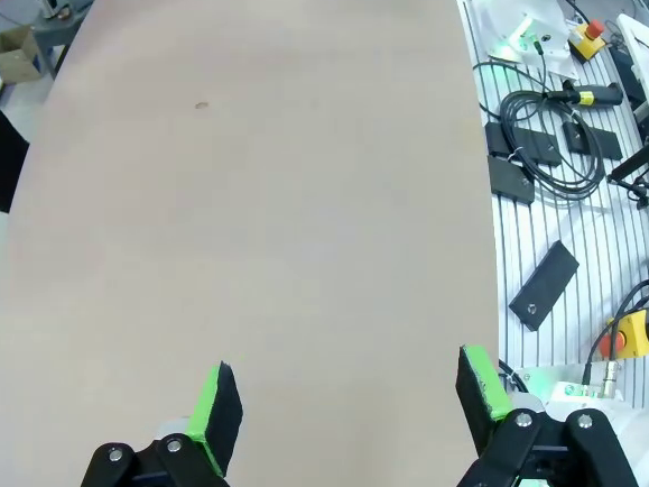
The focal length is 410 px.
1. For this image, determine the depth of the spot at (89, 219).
410 mm
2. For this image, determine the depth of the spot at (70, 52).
476 mm
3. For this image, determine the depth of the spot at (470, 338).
411 mm
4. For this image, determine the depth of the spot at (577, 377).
534 mm
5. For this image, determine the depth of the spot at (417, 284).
422 mm
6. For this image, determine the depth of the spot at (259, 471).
355 mm
